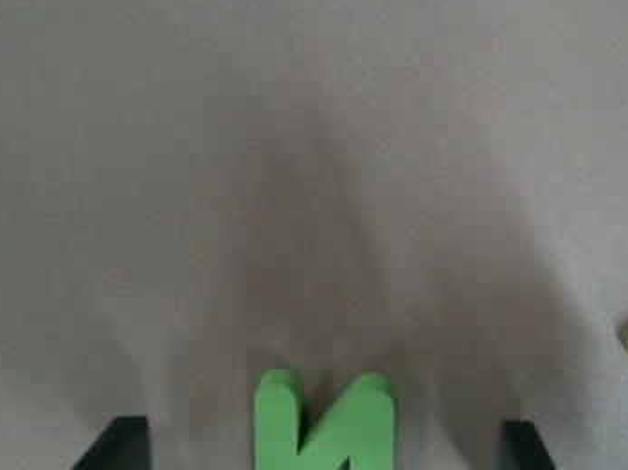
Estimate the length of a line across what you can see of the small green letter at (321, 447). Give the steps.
Real size ≈ 2.9 cm
Endpoints: (257, 446), (393, 449)
Size in the image = √((393 − 257)² + (449 − 446)²) = 136 px
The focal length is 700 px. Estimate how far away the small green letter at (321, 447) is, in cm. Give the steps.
Depth = focal length × real size ÷ size in the image = 700 × 2.9 ÷ 136 = 14.9 cm
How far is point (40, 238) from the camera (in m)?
0.150
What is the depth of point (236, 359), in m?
0.151
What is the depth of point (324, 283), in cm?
14.7
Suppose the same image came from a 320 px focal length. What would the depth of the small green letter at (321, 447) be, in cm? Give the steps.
Depth = focal length × real size ÷ size in the image = 320 × 2.9 ÷ 136 = 6.8 cm
